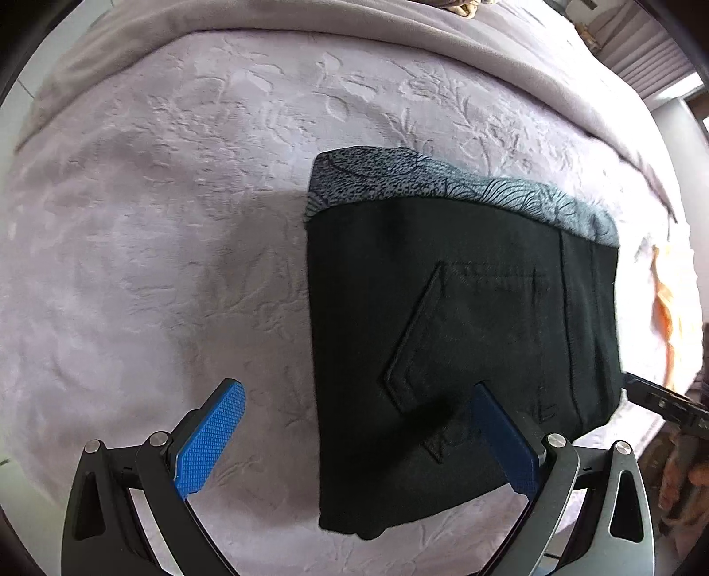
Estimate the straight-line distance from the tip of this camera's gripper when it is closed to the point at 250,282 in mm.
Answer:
81

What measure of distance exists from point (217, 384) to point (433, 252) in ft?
0.476

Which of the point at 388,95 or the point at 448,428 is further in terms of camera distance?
the point at 388,95

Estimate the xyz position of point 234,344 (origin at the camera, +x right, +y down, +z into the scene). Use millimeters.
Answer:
(-73, 26, 152)

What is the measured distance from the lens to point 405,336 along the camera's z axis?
0.110 meters

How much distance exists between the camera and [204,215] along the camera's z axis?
0.149m

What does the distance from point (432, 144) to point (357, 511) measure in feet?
0.761

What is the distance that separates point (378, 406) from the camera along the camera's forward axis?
0.339 feet

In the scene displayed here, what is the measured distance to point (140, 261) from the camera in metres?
0.142

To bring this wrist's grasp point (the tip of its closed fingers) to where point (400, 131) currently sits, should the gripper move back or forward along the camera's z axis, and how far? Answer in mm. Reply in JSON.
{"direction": "forward", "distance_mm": 41}

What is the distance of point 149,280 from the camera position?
0.471 ft

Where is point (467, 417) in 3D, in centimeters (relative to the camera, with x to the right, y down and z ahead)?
(5.0, 5.2, 10.7)

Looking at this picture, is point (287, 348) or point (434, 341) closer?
point (434, 341)

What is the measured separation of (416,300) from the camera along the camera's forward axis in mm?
113

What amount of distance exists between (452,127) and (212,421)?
0.791 ft

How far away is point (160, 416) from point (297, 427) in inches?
3.82

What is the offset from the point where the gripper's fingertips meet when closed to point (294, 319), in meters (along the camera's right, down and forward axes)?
(-0.036, -0.024, 0.026)

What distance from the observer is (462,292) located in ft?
0.385

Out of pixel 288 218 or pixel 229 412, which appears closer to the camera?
pixel 229 412

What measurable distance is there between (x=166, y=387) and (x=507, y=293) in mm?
210

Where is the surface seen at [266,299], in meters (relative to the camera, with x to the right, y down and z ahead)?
(-0.052, -0.001, 0.155)

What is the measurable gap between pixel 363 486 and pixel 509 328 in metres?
0.100

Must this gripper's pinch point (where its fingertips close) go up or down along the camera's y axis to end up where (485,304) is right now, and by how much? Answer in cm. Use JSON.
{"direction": "up", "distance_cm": 3.3}

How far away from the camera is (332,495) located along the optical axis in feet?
0.337

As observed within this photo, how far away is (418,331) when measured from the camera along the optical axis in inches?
4.36
